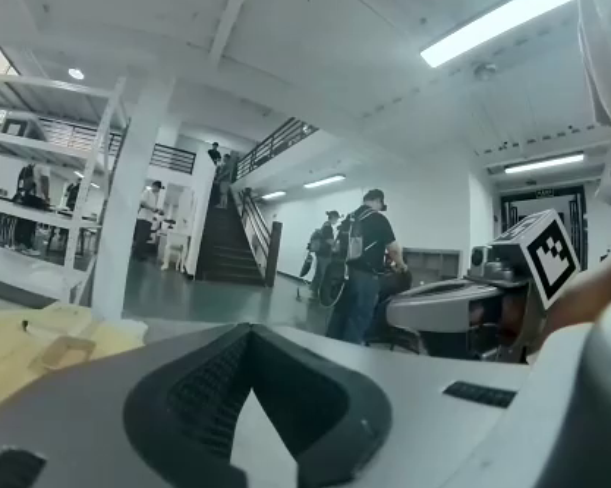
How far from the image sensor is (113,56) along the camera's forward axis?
43.58 inches

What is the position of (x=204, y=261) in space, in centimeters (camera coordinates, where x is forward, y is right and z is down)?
(363.0, -175.3, 35.1)

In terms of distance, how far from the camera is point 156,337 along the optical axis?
1647 mm

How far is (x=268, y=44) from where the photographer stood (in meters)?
1.511

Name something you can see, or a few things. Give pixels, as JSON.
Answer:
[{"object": "container", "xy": [62, 352]}]

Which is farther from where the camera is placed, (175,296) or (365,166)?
(365,166)

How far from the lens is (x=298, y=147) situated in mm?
4082

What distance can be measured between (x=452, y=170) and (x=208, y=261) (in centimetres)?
433.7

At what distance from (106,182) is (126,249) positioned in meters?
0.566

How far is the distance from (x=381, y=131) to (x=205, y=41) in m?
2.367

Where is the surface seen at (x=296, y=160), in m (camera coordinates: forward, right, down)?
(4.111, -0.135, -1.619)

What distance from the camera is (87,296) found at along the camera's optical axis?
1250mm

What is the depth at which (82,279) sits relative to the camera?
110.2 cm

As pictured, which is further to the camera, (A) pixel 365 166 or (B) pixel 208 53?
(A) pixel 365 166

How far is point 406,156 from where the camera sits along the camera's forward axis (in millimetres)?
3501

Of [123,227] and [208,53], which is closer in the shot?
[123,227]

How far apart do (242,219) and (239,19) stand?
4267 mm

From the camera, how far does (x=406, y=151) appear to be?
3459 mm
